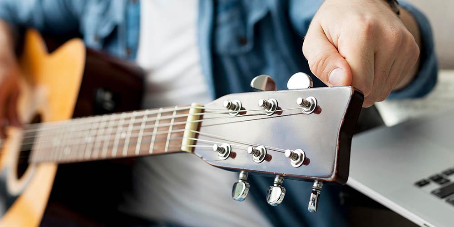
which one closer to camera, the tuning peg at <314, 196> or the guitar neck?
the tuning peg
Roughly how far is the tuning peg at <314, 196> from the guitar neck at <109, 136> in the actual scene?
39.4cm
